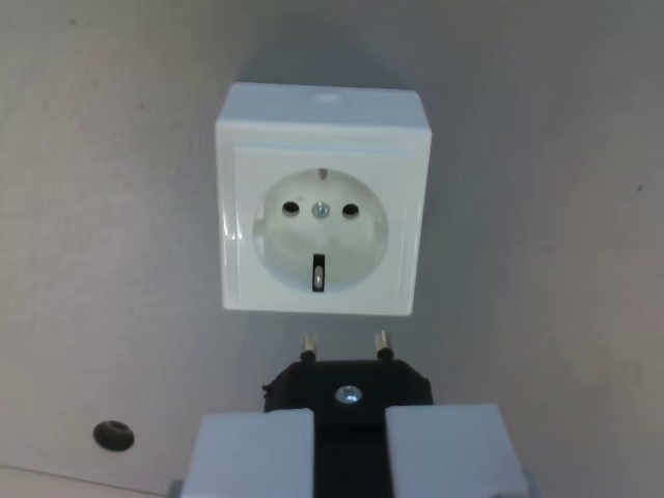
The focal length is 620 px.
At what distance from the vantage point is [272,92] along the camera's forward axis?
0.663ft

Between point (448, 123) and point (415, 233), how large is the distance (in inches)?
2.14

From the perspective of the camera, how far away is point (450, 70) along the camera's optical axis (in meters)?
0.212

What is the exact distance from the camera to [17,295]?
0.821 feet

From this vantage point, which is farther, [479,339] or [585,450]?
[585,450]

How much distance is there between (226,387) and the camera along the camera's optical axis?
0.271 metres

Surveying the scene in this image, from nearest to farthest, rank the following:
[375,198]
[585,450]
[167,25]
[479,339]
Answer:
[375,198] → [167,25] → [479,339] → [585,450]

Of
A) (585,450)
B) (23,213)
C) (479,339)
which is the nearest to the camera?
(23,213)

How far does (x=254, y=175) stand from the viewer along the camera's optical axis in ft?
0.577

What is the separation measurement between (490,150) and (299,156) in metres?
0.084

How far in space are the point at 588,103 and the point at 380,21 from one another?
77 millimetres

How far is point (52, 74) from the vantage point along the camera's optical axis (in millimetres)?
212

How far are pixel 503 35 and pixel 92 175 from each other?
0.150 metres

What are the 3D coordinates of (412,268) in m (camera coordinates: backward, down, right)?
(-0.191, 0.004, 0.023)

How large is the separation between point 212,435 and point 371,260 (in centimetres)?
9.9

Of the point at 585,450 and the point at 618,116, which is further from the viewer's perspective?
the point at 585,450

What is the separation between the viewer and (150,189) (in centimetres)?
23.0

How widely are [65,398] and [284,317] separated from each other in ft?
0.341

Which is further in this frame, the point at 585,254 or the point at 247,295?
the point at 585,254

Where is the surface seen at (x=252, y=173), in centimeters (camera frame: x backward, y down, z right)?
(-17.6, -2.3, -2.3)

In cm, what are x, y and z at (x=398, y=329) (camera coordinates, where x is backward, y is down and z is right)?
(-25.8, 3.1, 2.6)

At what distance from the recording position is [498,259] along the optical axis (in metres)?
0.245

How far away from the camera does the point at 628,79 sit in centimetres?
21.4
